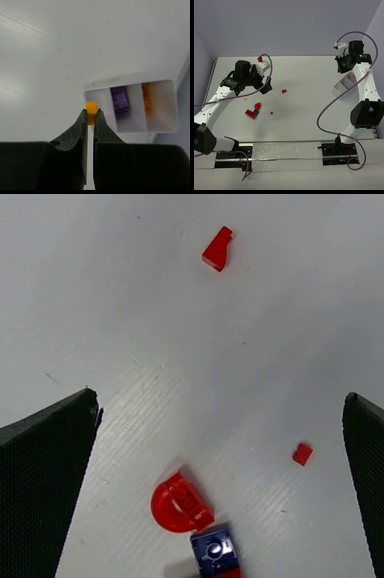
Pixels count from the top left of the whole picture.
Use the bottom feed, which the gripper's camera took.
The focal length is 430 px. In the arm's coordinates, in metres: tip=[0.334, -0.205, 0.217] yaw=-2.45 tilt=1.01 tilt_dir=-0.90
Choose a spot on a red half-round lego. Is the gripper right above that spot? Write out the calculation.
Red half-round lego: pixel (178, 502)
Where the gripper would land: (219, 400)
Error right in the picture: about -0.030 m
Error up in the picture: about -0.080 m
Picture right, in the arm's axes = (cos(yaw), sin(yaw)) = (cos(-2.45), sin(-2.45)) = (-0.770, -0.638)
Picture up, in the arm's axes = (-sin(yaw), cos(yaw)) = (0.638, -0.770)
Move = error right * picture right + error up * picture up = -0.030 * (-0.770, -0.638) + (-0.080) * (0.638, -0.770) = (-0.028, 0.081) m
New position = tip + move = (0.334, -0.205) + (-0.028, 0.081) = (0.306, -0.124) m
Distance to move = sqrt((-0.028)^2 + 0.081^2) = 0.086 m
Lined up (within 0.02 m)? 0.086 >= 0.02, so no
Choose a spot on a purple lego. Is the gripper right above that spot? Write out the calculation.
Purple lego: pixel (215, 551)
Where the gripper would land: (219, 400)
Error right in the picture: about -0.001 m
Error up in the picture: about -0.119 m
Picture right, in the arm's axes = (cos(yaw), sin(yaw)) = (cos(-2.45), sin(-2.45)) = (-0.770, -0.638)
Picture up, in the arm's axes = (-sin(yaw), cos(yaw)) = (0.638, -0.770)
Move = error right * picture right + error up * picture up = -0.001 * (-0.770, -0.638) + (-0.119) * (0.638, -0.770) = (-0.075, 0.092) m
New position = tip + move = (0.334, -0.205) + (-0.075, 0.092) = (0.259, -0.113) m
Distance to move = sqrt((-0.075)^2 + 0.092^2) = 0.119 m
Lined up (within 0.02 m)? 0.119 >= 0.02, so no
